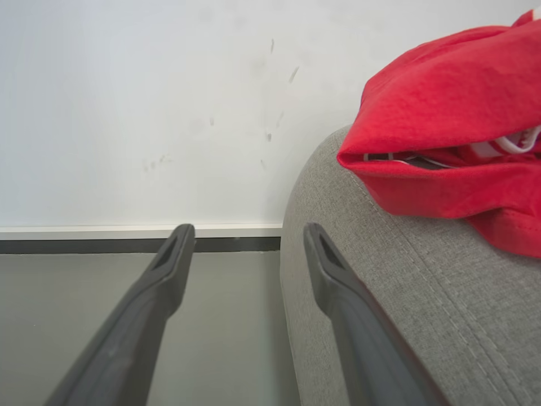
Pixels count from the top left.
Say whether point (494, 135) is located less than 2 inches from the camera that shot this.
No
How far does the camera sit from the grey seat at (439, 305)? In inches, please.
~5 inches
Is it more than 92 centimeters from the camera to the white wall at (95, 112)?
No
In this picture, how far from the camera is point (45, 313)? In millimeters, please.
~406 millimeters
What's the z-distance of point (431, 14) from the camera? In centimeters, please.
~36 centimeters
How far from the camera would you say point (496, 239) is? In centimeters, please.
~12 centimeters
